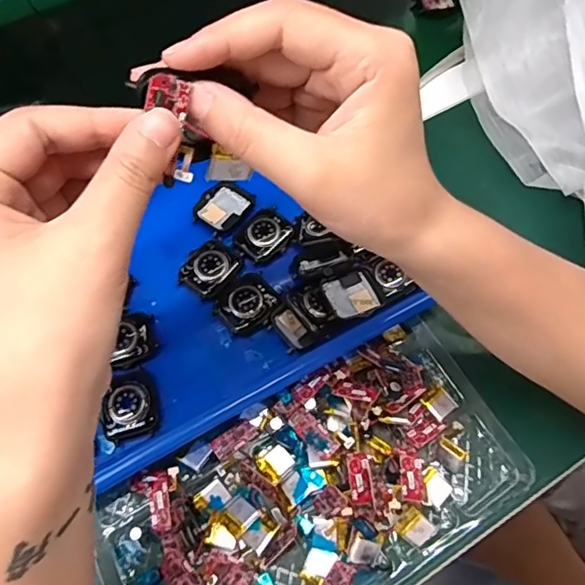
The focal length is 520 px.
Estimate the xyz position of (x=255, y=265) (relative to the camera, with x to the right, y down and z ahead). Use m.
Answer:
(-0.028, -0.021, 0.390)

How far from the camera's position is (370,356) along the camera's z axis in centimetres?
35.8

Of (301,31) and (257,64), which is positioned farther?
(257,64)

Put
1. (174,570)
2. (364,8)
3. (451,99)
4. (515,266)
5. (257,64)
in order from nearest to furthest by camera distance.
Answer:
(257,64) → (515,266) → (174,570) → (451,99) → (364,8)

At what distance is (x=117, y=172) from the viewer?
0.544ft

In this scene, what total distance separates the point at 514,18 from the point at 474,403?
31.3cm

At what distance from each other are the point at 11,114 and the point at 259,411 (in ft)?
0.808

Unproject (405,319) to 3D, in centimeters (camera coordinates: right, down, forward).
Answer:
(8.2, 2.0, 38.6)

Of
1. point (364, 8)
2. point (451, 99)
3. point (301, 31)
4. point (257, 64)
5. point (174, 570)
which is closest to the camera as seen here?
point (301, 31)

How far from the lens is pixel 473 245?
22.8 cm

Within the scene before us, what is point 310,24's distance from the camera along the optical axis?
17.3 cm

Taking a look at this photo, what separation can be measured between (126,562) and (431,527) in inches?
7.39

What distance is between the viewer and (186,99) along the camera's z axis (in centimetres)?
18.3

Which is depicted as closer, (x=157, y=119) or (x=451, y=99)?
(x=157, y=119)

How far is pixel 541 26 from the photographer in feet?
1.362

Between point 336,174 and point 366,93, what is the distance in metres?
0.030

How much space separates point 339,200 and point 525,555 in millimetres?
678

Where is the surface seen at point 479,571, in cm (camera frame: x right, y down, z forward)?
(18.1, 27.1, 52.1)

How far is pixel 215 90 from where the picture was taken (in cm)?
18.4

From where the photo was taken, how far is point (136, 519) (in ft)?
1.088

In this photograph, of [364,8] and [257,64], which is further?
[364,8]

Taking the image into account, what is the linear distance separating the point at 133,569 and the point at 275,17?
0.317 m

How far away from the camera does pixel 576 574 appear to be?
27.13 inches
